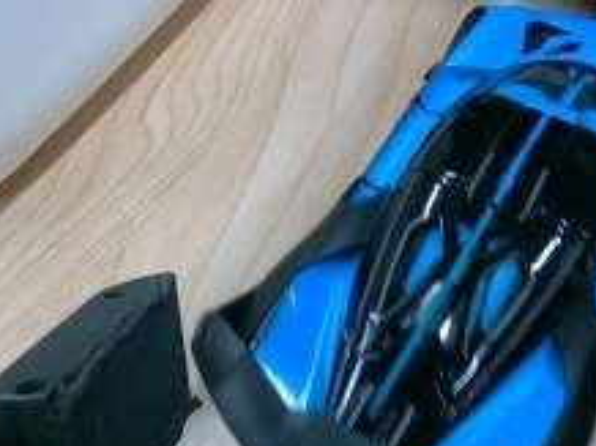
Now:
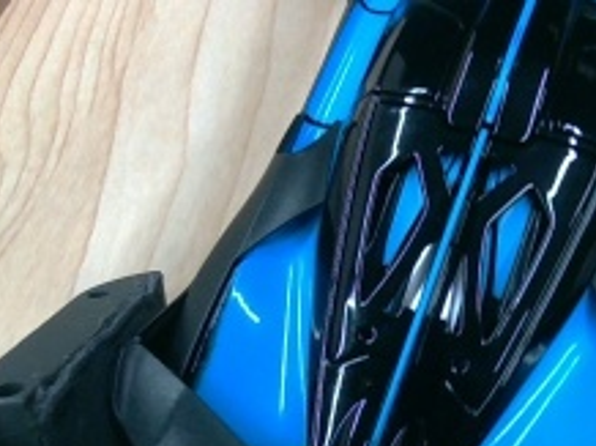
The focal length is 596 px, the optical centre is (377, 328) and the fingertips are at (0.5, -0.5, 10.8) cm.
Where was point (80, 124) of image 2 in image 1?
[257, 88]
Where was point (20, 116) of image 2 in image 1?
[213, 76]
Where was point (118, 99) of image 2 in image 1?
[286, 75]
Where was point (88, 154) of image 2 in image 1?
[260, 111]
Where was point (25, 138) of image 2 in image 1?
[216, 90]
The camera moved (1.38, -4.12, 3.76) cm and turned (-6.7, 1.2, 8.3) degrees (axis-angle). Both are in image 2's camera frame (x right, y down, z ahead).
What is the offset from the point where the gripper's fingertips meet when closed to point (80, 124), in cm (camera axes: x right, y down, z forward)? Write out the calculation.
Match in image 1: (257, 88)
Lens distortion: small
With the camera's turn undone = (257, 88) rotated by (6.7, -1.2, -8.3) degrees = (196, 24)
Parallax in x = 196 − 80 = 116 px
Pixels from centre = 196 − 377 = -181 px
Depth = (focal length × move right − pixels from centre × move ahead) / parallax = (596 × 1.38 − (-181) × 3.76) / 116 = (822.48 − (-680.56)) / 116 = 1503.04 / 116 = 13.0 cm
Right of the camera = (x − centre x) × depth / focal length = (80 − 377) × 13.0 / 596 = -6.5 cm
Down from the camera = (y − centre y) × depth / focal length = (124 − 328) × 13.0 / 596 = -4.4 cm
From the fingertips = (right, down, depth) − fingertips = (-6.5, -4.4, 13.0) − (0.5, -0.5, 10.8) = (-7.0, -3.9, 2.2) cm
Between the fingers? no
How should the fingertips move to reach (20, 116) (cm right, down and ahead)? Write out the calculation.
Match in image 1: (213, 76)
Lens distortion: small
With the camera's turn undone = (213, 76) rotated by (6.7, -1.2, -8.3) degrees = (148, 17)
Parallax in x = 148 − 20 = 128 px
Pixels from centre = 148 − 377 = -229 px
Depth = (focal length × move right − pixels from centre × move ahead) / parallax = (596 × 1.38 − (-229) × 3.76) / 128 = (822.48 − (-861.04)) / 128 = 1683.52 / 128 = 13.2 cm
Right of the camera = (x − centre x) × depth / focal length = (20 − 377) × 13.2 / 596 = -7.9 cm
Down from the camera = (y − centre y) × depth / focal length = (116 − 328) × 13.2 / 596 = -4.7 cm
From the fingertips = (right, down, depth) − fingertips = (-7.9, -4.7, 13.2) − (0.5, -0.5, 10.8) = (-8.4, -4.2, 2.4) cm
Between the fingers? no
